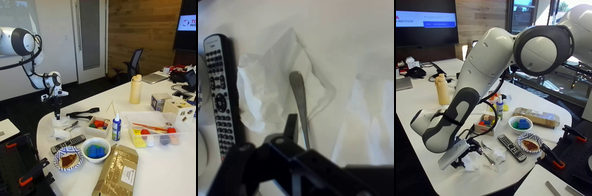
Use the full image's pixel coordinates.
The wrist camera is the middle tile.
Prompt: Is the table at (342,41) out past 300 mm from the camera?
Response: No.

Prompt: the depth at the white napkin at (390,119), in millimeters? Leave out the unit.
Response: 172

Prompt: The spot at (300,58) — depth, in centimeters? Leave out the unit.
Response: 22.8

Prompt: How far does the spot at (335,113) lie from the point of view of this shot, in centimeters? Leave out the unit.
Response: 21.2

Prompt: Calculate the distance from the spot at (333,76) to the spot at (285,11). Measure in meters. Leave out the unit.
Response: 0.099

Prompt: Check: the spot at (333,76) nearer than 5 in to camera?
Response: No.

